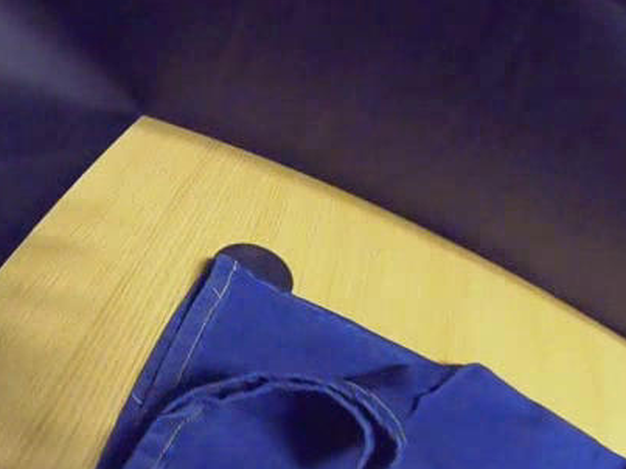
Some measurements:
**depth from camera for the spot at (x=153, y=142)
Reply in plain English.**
The spot at (x=153, y=142) has a depth from the camera of 14.1 in.

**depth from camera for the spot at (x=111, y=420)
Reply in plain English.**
The spot at (x=111, y=420) has a depth from the camera of 8.4 in.

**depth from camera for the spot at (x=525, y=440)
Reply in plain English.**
The spot at (x=525, y=440) has a depth from the camera of 11.8 in.

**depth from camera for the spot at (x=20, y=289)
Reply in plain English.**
The spot at (x=20, y=289) has a depth from the camera of 9.5 in.

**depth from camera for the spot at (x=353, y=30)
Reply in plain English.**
The spot at (x=353, y=30) has a depth from the camera of 9.8 in.

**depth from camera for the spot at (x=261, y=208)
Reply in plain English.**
The spot at (x=261, y=208) has a depth from the camera of 13.9 in.

